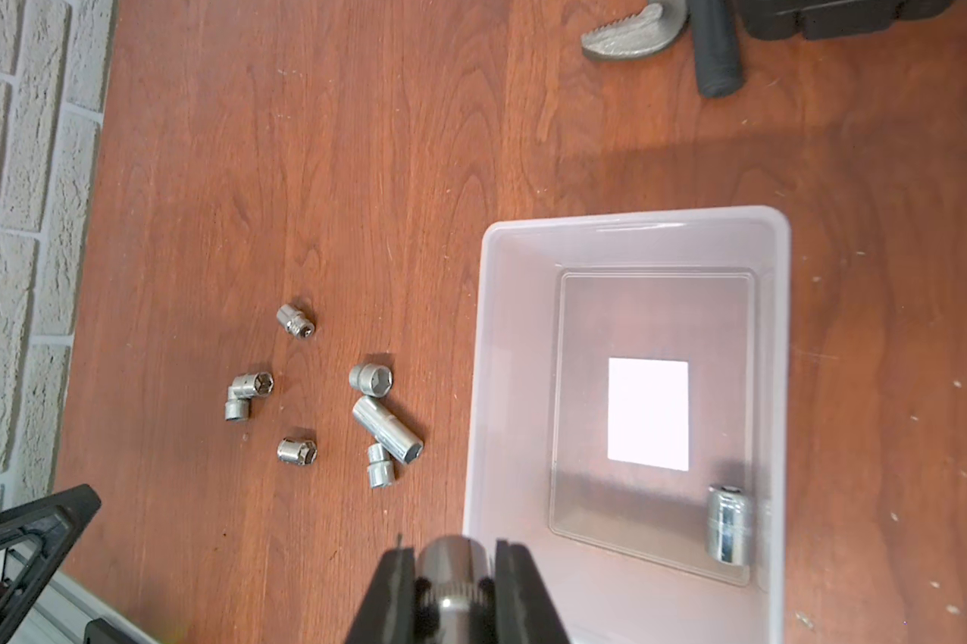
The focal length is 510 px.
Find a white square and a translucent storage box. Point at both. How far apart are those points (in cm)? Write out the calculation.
White square: pixel (646, 384), depth ≈ 24.2 cm
Translucent storage box: pixel (631, 311), depth ≈ 24.9 cm
Gap in the image plane ≈ 3.2 cm
Depth gap = 24.9 − 24.2 = 0.7 cm
Total distance = √(gap in the image plane² + depth gap²) = √(3.2² + 0.7²) = 3.3 cm
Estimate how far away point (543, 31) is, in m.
0.301
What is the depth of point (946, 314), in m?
0.192
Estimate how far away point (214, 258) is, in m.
0.458
